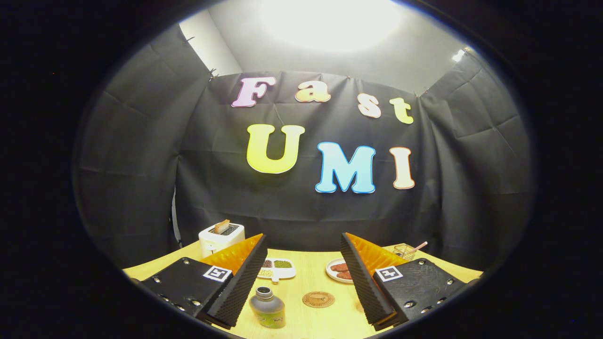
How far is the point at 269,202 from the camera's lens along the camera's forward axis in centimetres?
72.6

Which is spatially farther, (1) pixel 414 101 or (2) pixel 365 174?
(1) pixel 414 101

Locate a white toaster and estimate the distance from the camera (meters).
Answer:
(220, 237), 0.405 meters

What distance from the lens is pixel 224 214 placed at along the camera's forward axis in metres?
0.705

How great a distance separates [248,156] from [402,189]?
0.876 m

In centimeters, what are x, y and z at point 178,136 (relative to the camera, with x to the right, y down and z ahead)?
(-82.2, -28.9, 70.0)

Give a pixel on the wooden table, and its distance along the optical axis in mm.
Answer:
(311, 275), 413 mm

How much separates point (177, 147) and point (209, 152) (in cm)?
27.4

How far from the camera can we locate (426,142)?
81.4 cm

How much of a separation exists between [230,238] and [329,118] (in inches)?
31.75

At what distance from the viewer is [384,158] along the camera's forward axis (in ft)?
2.589

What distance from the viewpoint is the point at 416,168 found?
2.607 feet

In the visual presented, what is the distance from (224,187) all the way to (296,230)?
17.80 inches

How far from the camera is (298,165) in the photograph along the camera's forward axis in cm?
75.9

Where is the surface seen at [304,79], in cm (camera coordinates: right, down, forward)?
(-1.5, -74.5, 85.1)

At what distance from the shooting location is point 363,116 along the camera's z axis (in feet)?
2.702

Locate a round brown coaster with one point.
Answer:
(318, 299)

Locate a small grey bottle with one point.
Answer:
(267, 308)

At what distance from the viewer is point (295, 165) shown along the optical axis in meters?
0.758

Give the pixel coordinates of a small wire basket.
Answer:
(406, 251)

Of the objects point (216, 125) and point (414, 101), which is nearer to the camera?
point (216, 125)

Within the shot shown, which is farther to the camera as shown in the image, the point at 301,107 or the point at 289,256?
the point at 301,107
